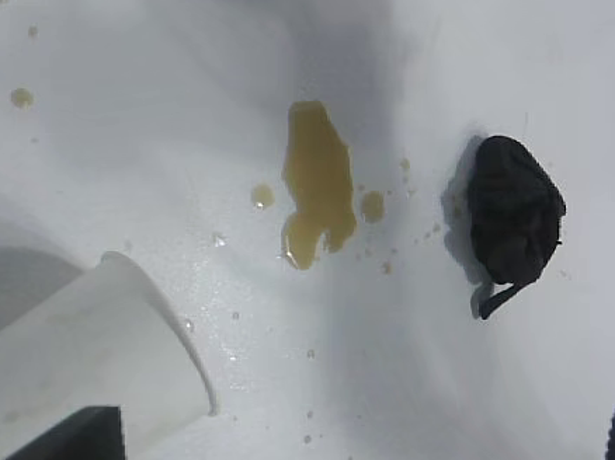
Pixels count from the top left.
Input: how long the stain at (316, 163) is?
Output: 0.071m.
